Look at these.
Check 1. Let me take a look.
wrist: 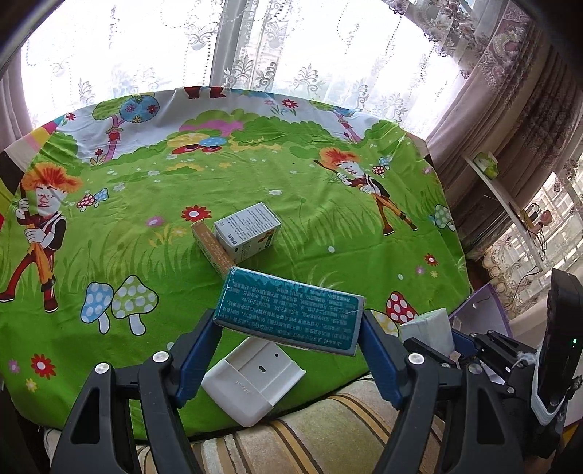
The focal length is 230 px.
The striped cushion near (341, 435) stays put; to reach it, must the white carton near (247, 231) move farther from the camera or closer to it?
Closer.

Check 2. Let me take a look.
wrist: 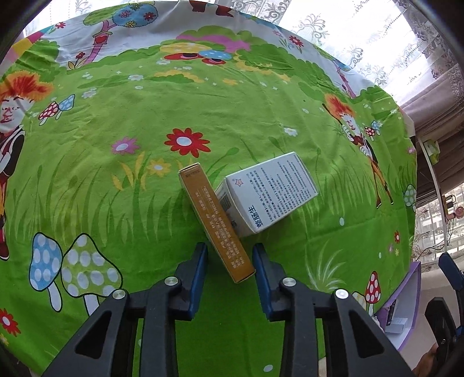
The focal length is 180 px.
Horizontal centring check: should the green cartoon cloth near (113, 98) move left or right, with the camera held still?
Right.

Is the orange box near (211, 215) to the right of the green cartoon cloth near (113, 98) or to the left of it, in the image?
Right.

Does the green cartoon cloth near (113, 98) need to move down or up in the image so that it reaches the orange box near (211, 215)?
Down.

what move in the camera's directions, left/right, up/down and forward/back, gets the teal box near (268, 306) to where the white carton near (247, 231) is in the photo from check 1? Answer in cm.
Left 3.3 cm, up 4.7 cm, forward 13.4 cm.

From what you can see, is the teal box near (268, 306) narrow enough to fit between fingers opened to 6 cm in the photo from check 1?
Yep.

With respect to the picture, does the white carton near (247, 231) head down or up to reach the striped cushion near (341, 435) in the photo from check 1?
Down.

